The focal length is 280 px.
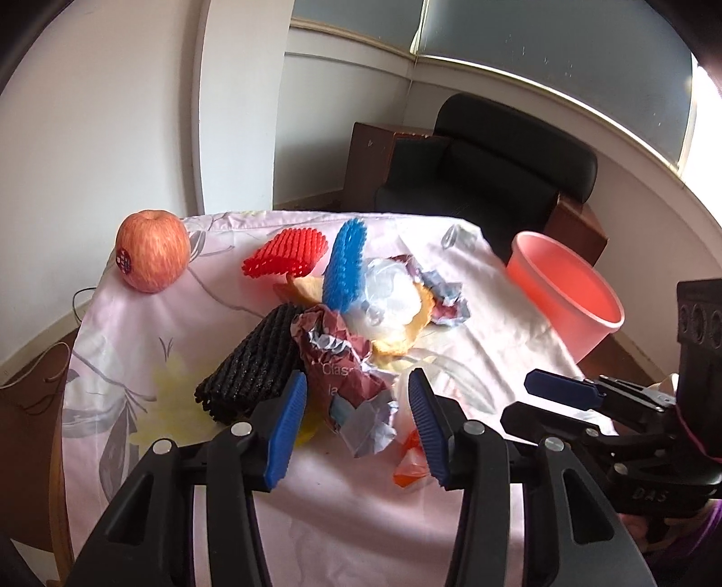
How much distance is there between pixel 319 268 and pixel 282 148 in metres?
1.081

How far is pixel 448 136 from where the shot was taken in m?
1.098

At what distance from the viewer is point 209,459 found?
0.199ft

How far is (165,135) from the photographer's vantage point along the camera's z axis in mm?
584

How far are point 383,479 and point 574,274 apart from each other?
48.6 centimetres

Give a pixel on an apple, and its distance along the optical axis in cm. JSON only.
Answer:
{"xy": [151, 251], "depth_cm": 19.0}

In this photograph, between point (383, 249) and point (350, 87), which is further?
point (350, 87)

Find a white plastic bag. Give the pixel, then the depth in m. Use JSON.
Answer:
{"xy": [393, 298], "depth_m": 0.191}

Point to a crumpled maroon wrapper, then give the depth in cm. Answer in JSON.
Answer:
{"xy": [343, 366], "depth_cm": 13.0}

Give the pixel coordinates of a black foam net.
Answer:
[253,366]

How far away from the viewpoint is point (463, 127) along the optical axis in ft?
3.431

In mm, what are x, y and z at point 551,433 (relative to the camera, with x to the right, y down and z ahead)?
(90, 59, 97)

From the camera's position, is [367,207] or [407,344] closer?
[407,344]

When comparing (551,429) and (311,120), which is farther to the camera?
(311,120)

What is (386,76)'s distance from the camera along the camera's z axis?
1.131 metres

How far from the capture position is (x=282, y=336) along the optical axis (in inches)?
6.44

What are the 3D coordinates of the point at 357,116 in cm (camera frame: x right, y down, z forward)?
(-0.7, -100.8, 123.0)

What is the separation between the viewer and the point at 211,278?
9.87 inches

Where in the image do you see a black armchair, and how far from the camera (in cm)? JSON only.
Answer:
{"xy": [488, 172], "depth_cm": 101.6}

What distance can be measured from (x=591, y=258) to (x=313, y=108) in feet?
4.067

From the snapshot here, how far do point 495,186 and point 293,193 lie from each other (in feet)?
3.141

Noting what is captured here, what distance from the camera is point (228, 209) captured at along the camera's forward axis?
33.27 inches

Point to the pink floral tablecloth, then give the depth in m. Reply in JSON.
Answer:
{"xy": [352, 519], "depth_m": 0.127}
